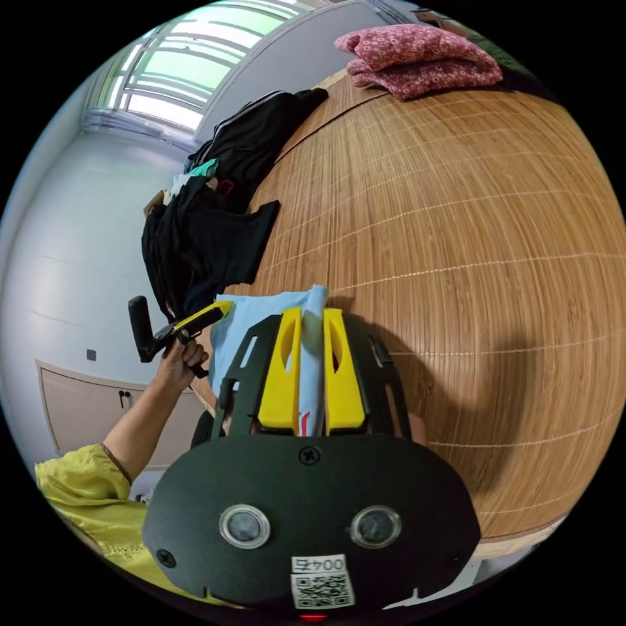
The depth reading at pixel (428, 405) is 0.144 m.
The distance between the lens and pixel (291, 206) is 0.405 m.
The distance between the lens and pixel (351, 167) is 0.284 m.
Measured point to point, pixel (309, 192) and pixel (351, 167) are 0.118 m apart.
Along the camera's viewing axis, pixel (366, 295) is 0.220 m out.
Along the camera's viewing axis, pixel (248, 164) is 0.561 m out.
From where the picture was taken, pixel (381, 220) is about 0.222 m away.
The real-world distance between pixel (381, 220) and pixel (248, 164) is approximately 0.700 m.
